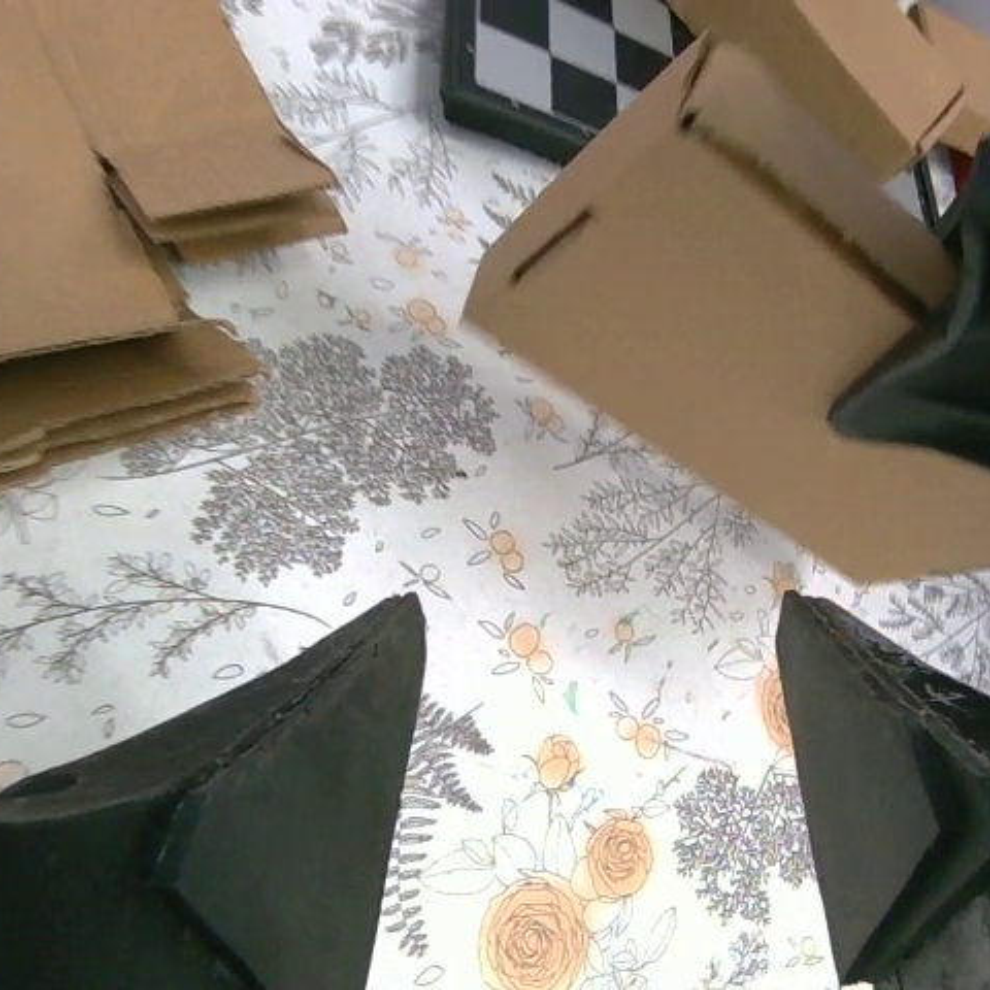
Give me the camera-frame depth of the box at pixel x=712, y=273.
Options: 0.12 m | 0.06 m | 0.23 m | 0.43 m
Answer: 0.23 m
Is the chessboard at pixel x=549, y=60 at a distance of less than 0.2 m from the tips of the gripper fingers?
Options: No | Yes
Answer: No
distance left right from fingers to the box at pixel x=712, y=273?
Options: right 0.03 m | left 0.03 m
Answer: right 0.03 m
